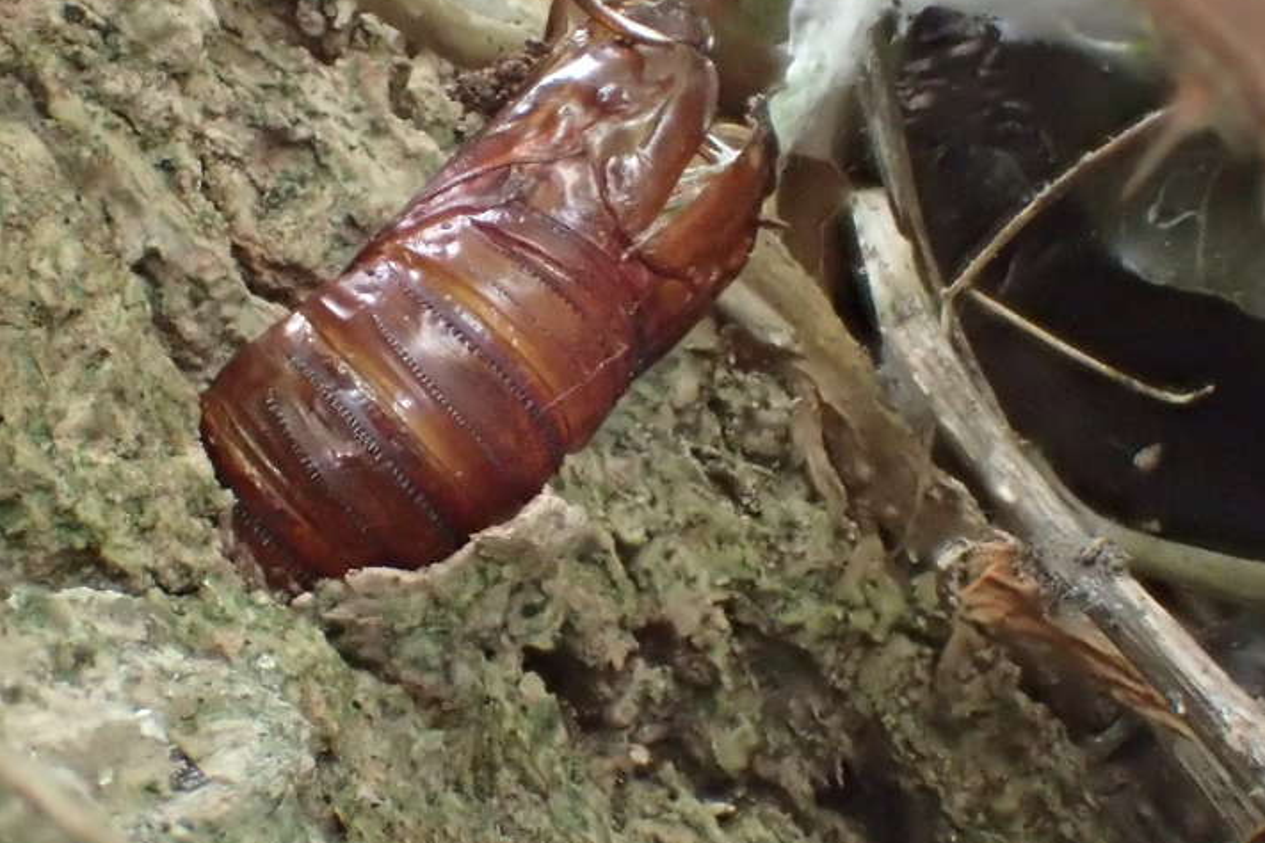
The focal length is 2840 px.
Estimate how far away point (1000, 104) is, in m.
0.135
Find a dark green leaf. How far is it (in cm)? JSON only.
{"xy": [1230, 235], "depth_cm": 12.6}
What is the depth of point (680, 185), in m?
0.115
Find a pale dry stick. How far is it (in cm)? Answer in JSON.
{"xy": [1109, 580], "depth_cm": 11.3}
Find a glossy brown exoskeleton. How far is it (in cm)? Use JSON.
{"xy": [497, 308], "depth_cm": 10.8}
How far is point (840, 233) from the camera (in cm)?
13.1
